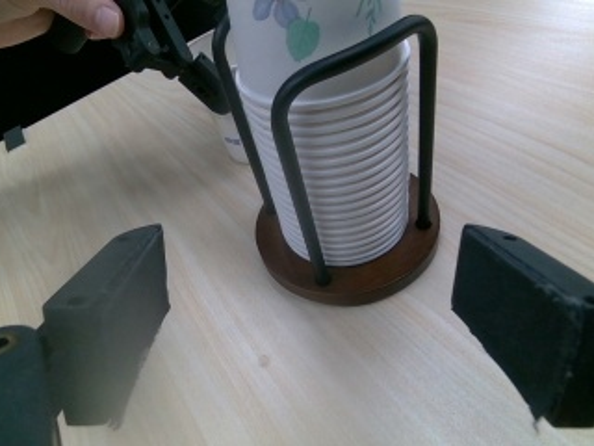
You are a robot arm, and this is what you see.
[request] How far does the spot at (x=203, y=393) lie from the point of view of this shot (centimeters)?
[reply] Looks like 19.8cm.
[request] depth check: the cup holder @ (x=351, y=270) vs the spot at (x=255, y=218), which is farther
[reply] The spot at (x=255, y=218) is deeper.
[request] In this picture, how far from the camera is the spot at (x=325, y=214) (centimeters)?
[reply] The depth is 18.9cm.
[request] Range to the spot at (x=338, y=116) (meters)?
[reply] It's about 0.151m away.
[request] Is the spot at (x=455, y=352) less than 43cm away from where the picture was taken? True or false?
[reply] True
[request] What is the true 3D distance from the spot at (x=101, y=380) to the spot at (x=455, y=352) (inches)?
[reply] That's roughly 6.5in.
